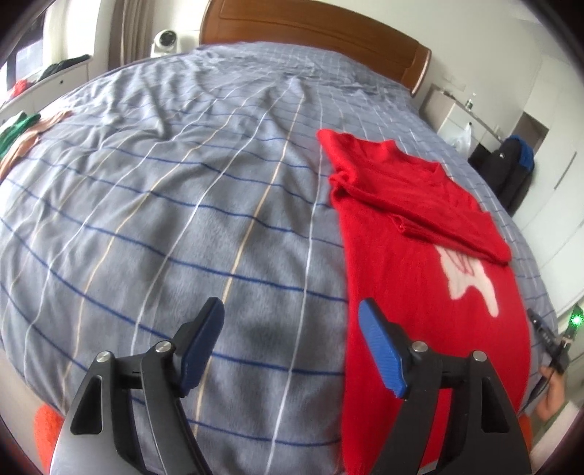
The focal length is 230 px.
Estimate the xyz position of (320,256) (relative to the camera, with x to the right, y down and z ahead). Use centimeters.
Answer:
(2.3, 1.1, 17.0)

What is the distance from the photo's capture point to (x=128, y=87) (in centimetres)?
33.7

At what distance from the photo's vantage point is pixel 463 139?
122.4 cm

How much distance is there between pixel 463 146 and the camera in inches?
49.17

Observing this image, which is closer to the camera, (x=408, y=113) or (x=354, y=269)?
(x=354, y=269)

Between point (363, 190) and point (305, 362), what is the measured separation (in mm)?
183

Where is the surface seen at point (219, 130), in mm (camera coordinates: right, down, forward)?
(-96, -154, 270)

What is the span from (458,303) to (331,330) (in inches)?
5.56

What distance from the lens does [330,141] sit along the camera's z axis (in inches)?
10.95

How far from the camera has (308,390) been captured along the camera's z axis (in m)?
0.116

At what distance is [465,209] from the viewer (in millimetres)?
328

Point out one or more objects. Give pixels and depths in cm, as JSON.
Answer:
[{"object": "grey checked duvet", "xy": [183, 205], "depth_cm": 17.1}]

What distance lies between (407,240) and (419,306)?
2.75 inches

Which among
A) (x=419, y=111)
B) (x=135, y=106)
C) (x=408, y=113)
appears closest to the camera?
(x=135, y=106)

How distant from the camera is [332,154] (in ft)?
0.864

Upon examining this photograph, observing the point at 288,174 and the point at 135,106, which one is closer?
the point at 288,174

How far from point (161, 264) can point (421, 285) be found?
20.8 centimetres

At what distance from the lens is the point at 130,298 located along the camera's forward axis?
0.117 meters
